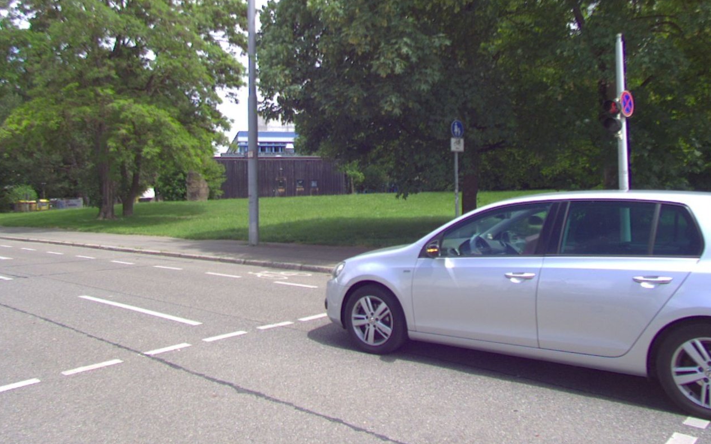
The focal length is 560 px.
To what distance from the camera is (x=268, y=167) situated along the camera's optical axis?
56259mm

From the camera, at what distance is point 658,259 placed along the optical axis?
12.9ft

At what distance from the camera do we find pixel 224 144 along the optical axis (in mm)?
34137

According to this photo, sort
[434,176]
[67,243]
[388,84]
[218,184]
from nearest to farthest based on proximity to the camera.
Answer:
1. [388,84]
2. [434,176]
3. [67,243]
4. [218,184]

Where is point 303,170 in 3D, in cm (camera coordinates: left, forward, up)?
(544, 5730, 513)

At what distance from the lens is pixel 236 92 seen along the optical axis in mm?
31467

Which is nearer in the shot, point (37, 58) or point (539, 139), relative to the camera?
point (539, 139)

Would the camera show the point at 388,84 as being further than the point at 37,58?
No

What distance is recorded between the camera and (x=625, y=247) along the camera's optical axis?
414 centimetres

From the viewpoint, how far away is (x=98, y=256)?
14540 mm

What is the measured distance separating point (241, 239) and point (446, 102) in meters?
8.24

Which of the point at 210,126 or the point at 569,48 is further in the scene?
the point at 210,126

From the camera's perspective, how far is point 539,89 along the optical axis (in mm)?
16820

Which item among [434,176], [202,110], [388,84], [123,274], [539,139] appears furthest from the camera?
[202,110]

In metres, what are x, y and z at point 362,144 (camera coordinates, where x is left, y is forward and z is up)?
(-0.20, 15.96, 2.16)

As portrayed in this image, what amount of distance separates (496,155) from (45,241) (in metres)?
16.7

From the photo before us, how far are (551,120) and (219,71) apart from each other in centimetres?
2030

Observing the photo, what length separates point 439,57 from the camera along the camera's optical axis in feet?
39.6

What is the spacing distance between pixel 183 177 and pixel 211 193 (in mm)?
2803

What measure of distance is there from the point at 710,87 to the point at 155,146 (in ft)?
67.5

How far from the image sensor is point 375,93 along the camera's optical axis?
11.7 m

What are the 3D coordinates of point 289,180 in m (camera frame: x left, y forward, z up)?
(6.83, 56.91, 4.06)

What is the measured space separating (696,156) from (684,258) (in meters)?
10.9
